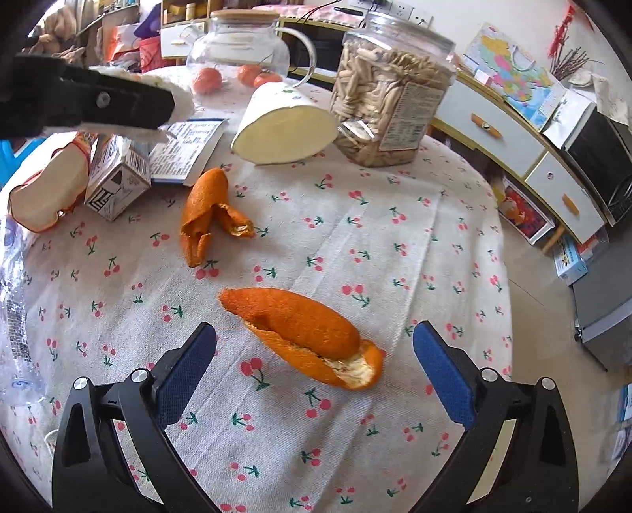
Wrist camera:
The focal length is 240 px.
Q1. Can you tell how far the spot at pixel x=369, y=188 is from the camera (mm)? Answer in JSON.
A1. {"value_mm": 204}

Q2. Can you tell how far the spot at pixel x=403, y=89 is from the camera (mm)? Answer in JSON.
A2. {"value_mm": 154}

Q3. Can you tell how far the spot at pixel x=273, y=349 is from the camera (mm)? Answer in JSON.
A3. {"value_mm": 112}

